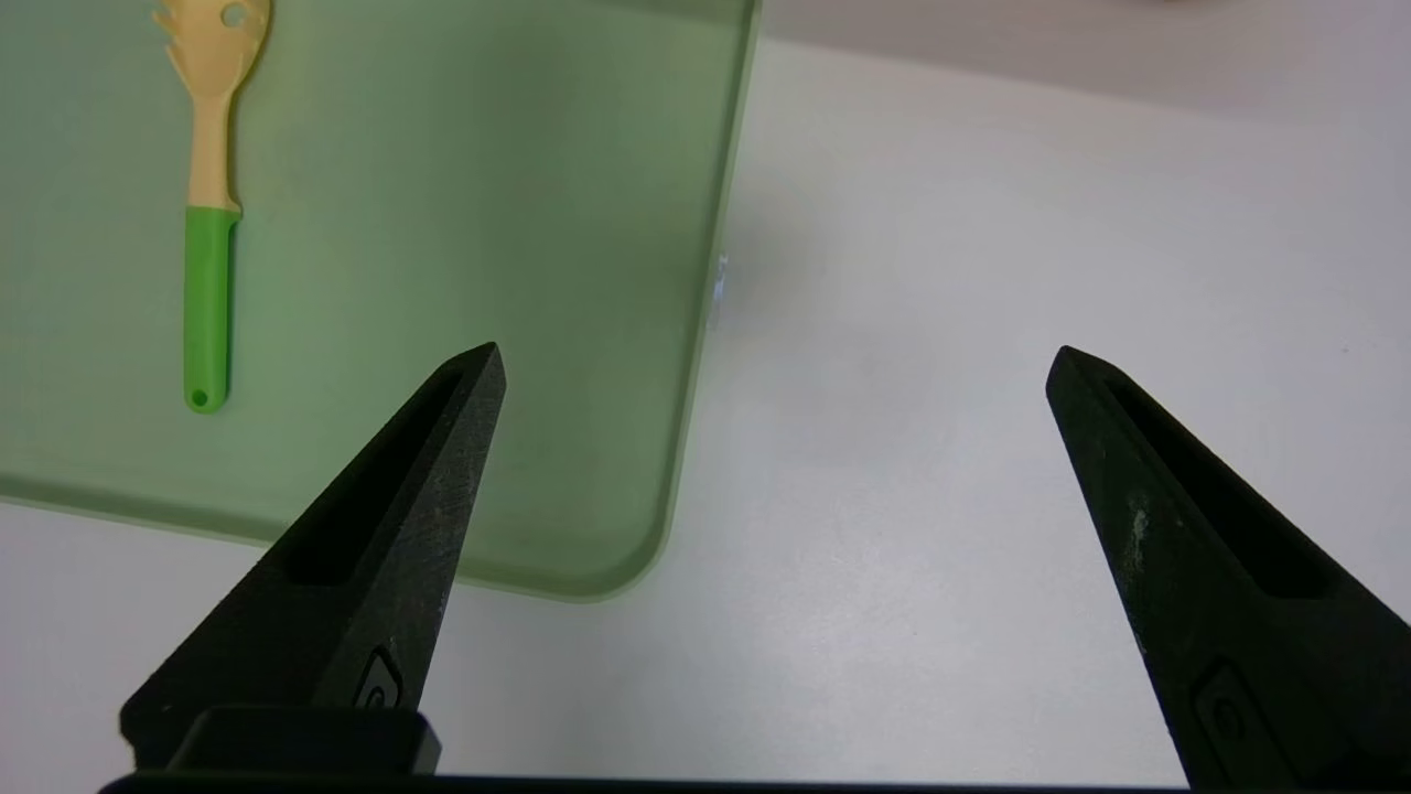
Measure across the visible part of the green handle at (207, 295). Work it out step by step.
Real span: about 7.7 cm
Opposite edges: (200, 412), (213, 209)
Apparent span = sqrt((213 - 200)^2 + (412 - 209)^2) = 203 px
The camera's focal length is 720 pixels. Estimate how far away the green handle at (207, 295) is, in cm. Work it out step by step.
Depth = focal length * real span / apparent span = 720 * 7.7 / 203 = 27.3 cm
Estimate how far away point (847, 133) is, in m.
0.28
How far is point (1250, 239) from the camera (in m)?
0.28
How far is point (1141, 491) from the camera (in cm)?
9.1
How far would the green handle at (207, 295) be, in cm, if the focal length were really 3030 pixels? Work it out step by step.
Depth = focal length * real span / apparent span = 3030 * 7.7 / 203 = 114.9 cm
